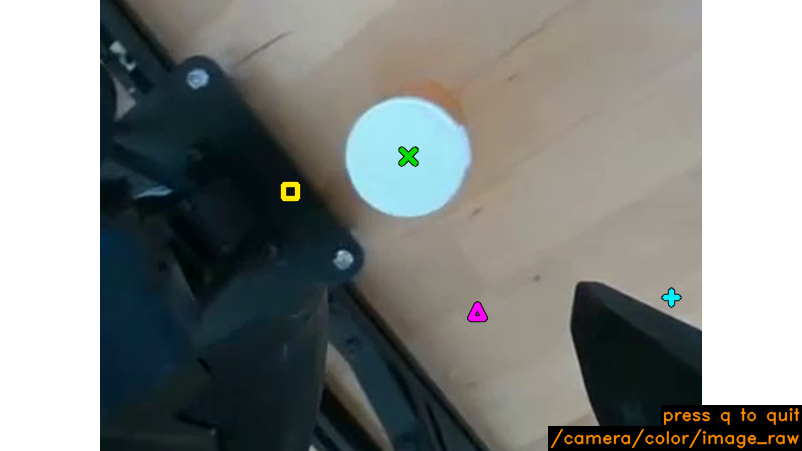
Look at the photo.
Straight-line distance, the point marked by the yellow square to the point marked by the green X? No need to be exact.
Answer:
3 inches
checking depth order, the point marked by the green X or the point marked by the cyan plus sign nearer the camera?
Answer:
the point marked by the green X
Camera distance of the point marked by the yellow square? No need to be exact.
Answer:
11 inches
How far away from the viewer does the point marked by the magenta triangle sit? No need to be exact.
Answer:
12 inches
